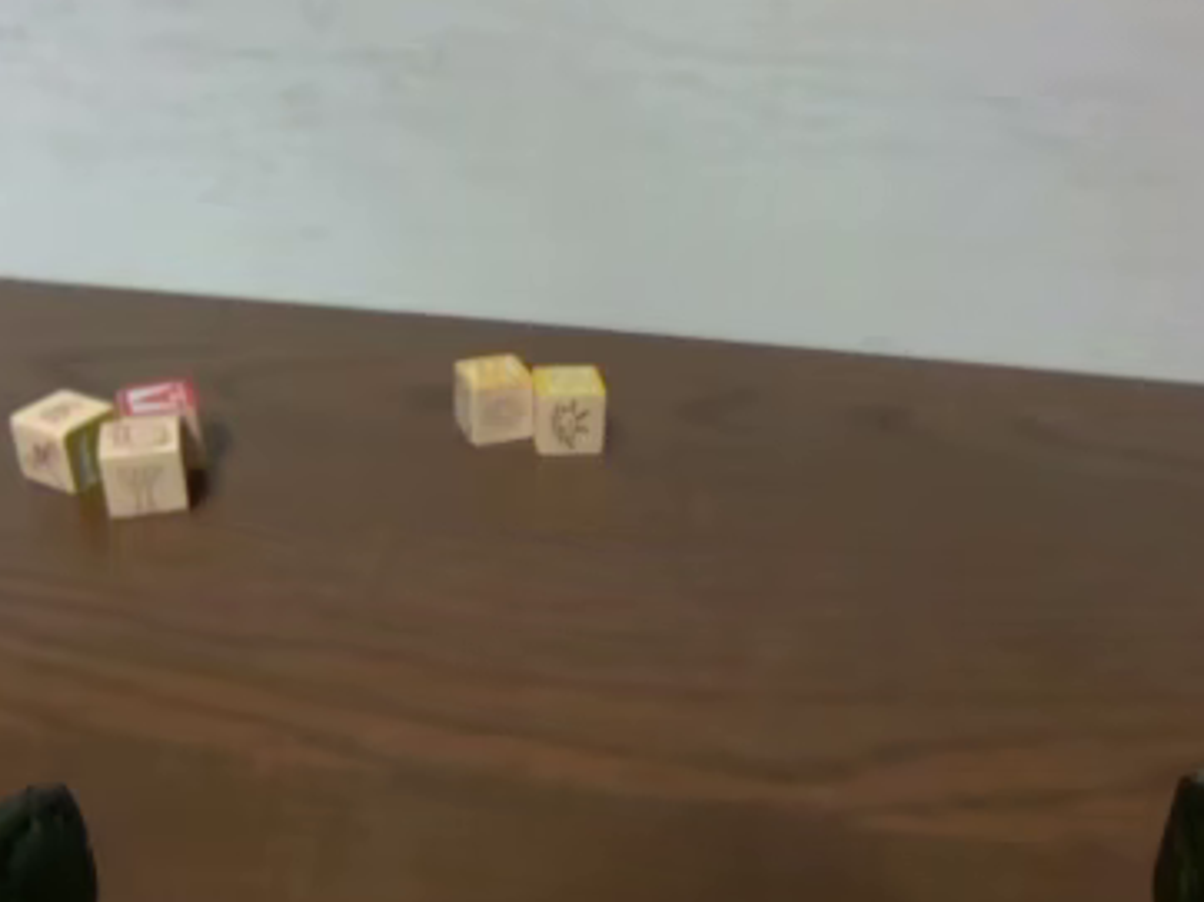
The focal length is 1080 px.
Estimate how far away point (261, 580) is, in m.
0.398
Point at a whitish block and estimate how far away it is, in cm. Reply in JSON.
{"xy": [141, 437], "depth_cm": 42.1}
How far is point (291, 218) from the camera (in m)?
0.591
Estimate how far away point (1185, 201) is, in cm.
53.3
